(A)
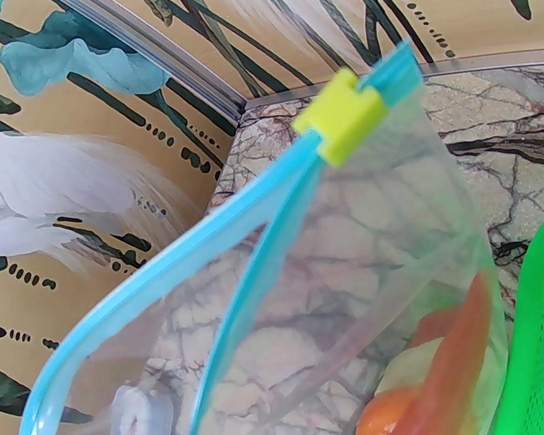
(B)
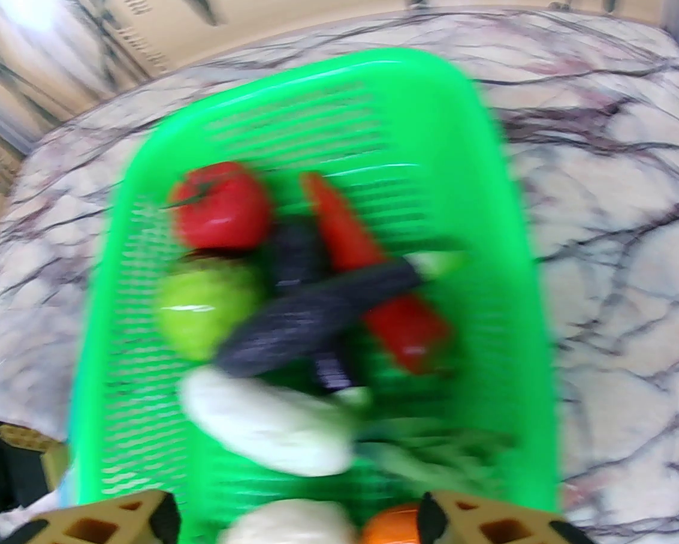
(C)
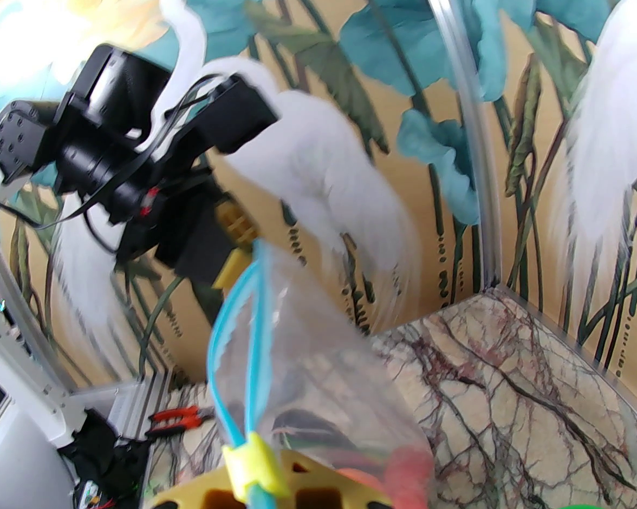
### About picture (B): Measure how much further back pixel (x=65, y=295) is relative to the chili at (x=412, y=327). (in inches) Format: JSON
{"value_in": 6}

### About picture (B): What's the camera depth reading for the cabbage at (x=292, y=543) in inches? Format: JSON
{"value_in": 7}

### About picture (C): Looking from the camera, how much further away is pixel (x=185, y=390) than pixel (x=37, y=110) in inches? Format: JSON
{"value_in": 17}

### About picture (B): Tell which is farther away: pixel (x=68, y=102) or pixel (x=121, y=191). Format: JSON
{"value": "pixel (x=68, y=102)"}

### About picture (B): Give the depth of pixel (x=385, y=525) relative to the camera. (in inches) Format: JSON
{"value_in": 7}

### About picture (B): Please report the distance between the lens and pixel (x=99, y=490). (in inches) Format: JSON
{"value_in": 7}

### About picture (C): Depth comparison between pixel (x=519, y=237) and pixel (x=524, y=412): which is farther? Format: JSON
{"value": "pixel (x=519, y=237)"}

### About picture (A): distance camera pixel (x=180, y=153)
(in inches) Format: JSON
{"value_in": 27}

